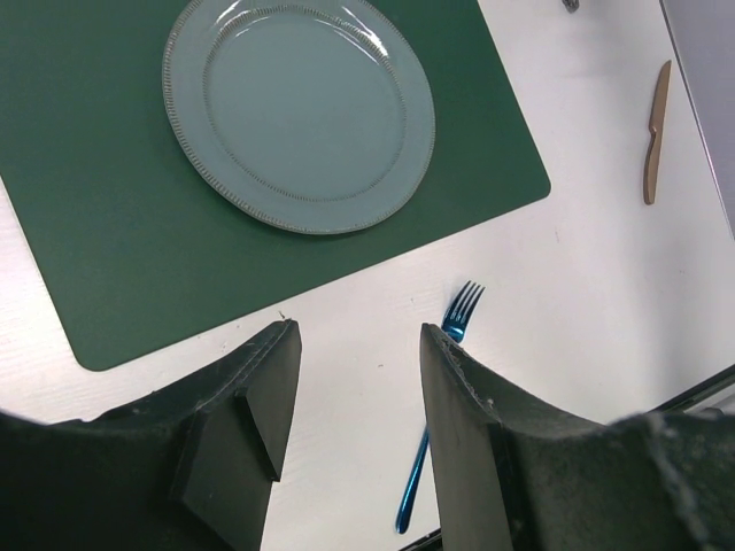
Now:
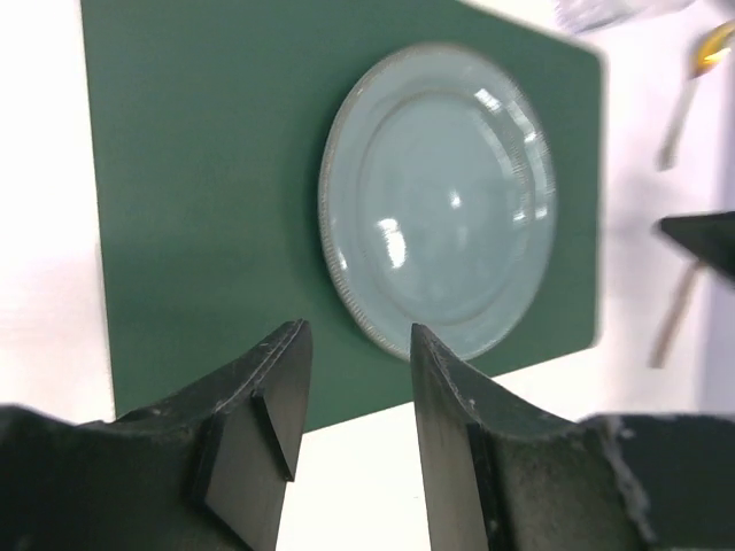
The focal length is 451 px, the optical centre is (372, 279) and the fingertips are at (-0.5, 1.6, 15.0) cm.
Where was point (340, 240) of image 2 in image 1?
[207, 154]
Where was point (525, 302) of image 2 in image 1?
[425, 162]
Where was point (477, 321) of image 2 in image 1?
[373, 191]
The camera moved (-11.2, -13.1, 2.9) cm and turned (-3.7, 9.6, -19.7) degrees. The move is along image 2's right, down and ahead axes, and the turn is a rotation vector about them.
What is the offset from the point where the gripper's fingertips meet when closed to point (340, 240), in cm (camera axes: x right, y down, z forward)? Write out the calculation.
Same point in image 1: (207, 154)
Lens distortion: small
With the camera's turn undone = (207, 154) rotated by (3.7, -9.6, 19.7) degrees = (175, 45)
Shift in y = 45 − 240 = -195 px
Pixels from centre = 45 − 279 = -234 px
Depth = (focal length × move down − pixels from centre × move ahead) / shift = (451 × (-13.1) − (-234) × 2.9) / (-195) = (-5908.1 − (-678.6)) / (-195) = -5229.5 / (-195) = 26.8 cm
Right of the camera = (x − centre x) × depth / focal length = (340 − 372) × 26.8 / 451 = -1.9 cm
Down from the camera = (y − centre y) × depth / focal length = (240 − 279) × 26.8 / 451 = -2.3 cm
Offset = (right, down, depth) − fingertips = (-1.9, -2.3, 26.8) − (-0.5, 1.6, 15.0) = (-1.4, -3.9, 11.8) cm
Is that point where the fingertips would close? no
